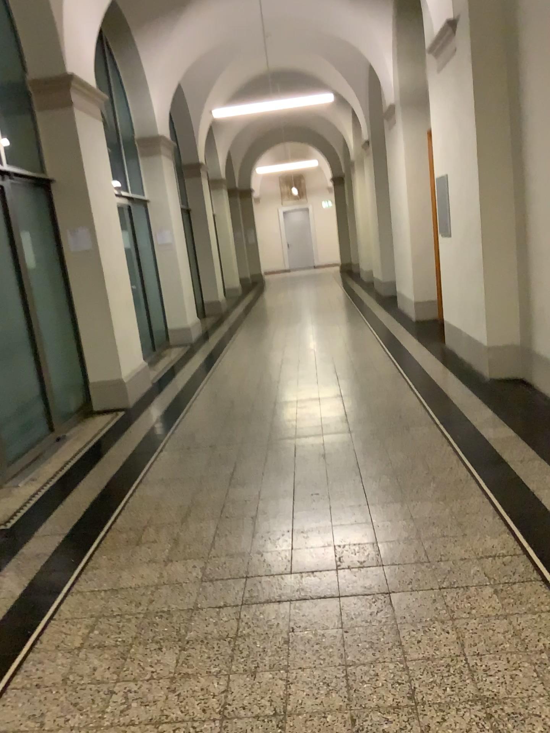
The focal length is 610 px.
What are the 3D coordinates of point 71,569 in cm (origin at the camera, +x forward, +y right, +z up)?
(291, -96, -101)

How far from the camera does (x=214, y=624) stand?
238cm

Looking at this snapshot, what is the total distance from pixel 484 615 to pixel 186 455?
2545 mm

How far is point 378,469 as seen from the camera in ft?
12.0

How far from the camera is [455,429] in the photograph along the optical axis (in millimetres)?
4164

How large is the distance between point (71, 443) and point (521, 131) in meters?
4.23

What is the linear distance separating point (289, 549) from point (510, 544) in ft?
3.24

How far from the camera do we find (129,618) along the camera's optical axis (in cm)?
248

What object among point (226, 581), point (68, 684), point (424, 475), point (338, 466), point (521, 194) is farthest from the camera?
point (521, 194)

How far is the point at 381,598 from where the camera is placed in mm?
2416

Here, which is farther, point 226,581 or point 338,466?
point 338,466

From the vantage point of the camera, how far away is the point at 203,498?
141 inches

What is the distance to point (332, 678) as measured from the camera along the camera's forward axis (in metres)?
2.02

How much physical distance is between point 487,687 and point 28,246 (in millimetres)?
4458

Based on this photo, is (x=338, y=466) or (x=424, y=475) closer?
(x=424, y=475)

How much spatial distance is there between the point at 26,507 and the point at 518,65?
4.60 m

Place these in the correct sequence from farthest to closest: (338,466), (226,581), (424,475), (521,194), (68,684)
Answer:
(521,194)
(338,466)
(424,475)
(226,581)
(68,684)

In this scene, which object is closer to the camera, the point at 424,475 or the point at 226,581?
the point at 226,581

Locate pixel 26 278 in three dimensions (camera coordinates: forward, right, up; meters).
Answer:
(4.88, -1.99, 0.65)

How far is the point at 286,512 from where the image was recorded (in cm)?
327

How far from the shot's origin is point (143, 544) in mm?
3094

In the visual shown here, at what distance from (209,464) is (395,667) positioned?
7.47 ft

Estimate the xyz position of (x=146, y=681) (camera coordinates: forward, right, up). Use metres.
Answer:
(2.11, -0.44, -1.12)
